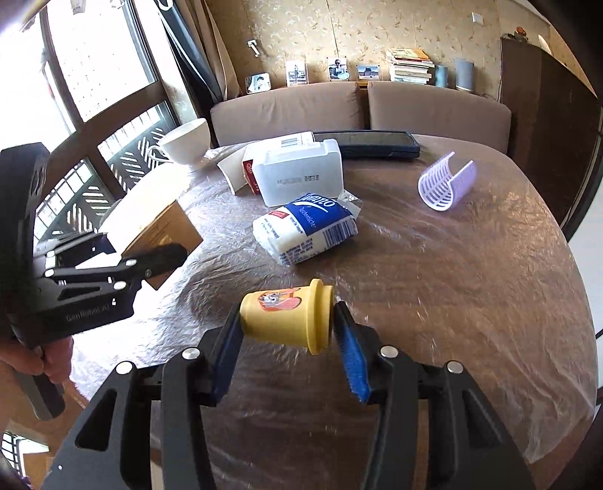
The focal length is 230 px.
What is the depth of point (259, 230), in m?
0.173
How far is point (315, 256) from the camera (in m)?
0.179
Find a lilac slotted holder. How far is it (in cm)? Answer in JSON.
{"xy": [446, 184], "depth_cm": 16.4}
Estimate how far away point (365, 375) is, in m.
0.069
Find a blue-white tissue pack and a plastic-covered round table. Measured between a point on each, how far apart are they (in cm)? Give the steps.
Blue-white tissue pack: pixel (305, 234), depth ≈ 16.6 cm
Plastic-covered round table: pixel (452, 282), depth ≈ 13.8 cm
Gap in the image plane ≈ 11.1 cm
Depth gap = 16.6 - 13.8 = 2.8 cm
Distance = √(gap in the image plane² + depth gap²) = √(11.1² + 2.8²) = 11.4 cm
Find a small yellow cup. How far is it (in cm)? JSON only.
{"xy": [288, 316], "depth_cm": 10.2}
